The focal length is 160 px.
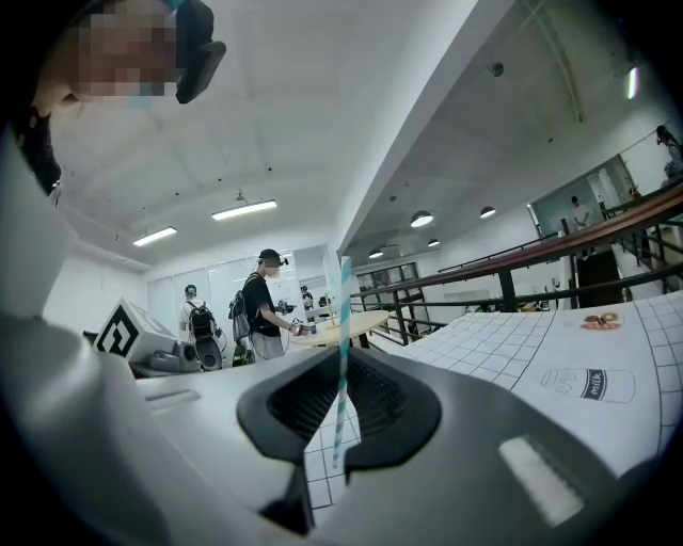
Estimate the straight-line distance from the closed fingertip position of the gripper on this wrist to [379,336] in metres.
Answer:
2.910

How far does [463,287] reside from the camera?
6.079 m

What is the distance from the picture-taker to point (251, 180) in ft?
9.129

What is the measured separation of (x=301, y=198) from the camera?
3740 mm

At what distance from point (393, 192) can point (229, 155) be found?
3.795 meters

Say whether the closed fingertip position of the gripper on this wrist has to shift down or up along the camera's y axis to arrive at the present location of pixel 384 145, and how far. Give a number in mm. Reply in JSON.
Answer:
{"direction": "up", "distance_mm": 1210}

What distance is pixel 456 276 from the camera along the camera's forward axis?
3.073 feet

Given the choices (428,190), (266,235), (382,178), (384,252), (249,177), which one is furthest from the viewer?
(384,252)

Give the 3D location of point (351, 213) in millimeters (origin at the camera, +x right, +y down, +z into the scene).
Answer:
(143, -904, 2508)

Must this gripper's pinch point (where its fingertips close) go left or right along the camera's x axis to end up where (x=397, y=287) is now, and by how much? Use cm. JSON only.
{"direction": "right", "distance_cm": 61.6}

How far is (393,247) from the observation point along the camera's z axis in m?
5.785

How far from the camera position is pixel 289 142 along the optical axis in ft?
7.472

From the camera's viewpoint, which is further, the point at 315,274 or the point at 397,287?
the point at 315,274

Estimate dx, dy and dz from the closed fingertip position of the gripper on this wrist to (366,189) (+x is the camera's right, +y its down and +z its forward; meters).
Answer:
(0.294, -1.026, 1.705)

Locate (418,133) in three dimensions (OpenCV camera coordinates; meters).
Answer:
(0.637, -1.141, 1.036)

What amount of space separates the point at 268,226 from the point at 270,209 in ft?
1.471

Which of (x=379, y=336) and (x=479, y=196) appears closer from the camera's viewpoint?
(x=379, y=336)

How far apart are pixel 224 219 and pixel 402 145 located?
13.599 ft

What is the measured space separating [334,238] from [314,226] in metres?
0.582

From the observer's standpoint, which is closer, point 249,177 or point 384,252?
point 249,177

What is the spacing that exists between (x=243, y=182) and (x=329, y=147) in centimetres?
184.3

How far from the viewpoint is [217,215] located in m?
2.340

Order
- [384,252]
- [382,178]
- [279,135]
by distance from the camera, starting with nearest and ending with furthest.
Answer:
[382,178]
[279,135]
[384,252]

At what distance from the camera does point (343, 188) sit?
267.1cm

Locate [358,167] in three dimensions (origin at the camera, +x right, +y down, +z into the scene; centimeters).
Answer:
(20.2, -134.9, 191.8)

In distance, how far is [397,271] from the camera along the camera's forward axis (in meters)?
6.254

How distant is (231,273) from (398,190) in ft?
15.379
